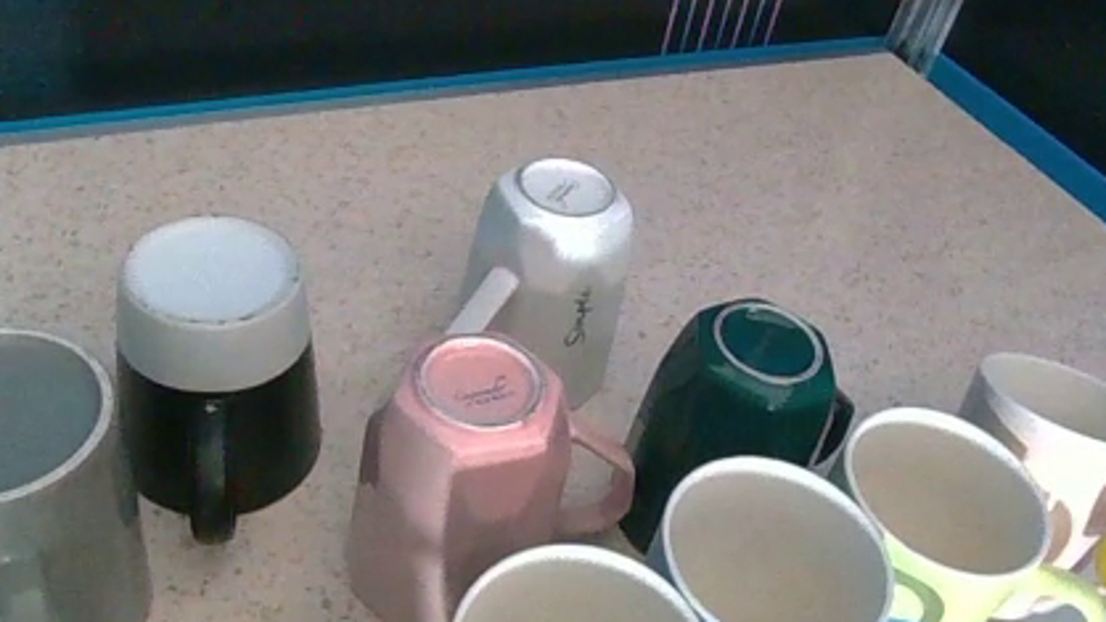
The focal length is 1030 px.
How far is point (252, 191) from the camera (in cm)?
59.8
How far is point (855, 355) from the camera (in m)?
0.61
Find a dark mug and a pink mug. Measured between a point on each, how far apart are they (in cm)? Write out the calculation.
Dark mug: at (215, 326), depth ≈ 38.0 cm
Pink mug: at (474, 438), depth ≈ 35.5 cm
Offset across the image ≈ 10.6 cm
Depth offset = 38.0 − 35.5 = 2.5 cm
Total distance = √(offset across the image² + depth offset²) = √(10.6² + 2.5²) = 10.9 cm
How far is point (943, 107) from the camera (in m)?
0.87
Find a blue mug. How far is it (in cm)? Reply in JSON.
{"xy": [779, 565], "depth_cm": 38.2}
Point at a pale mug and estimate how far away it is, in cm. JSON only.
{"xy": [956, 506], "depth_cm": 41.7}
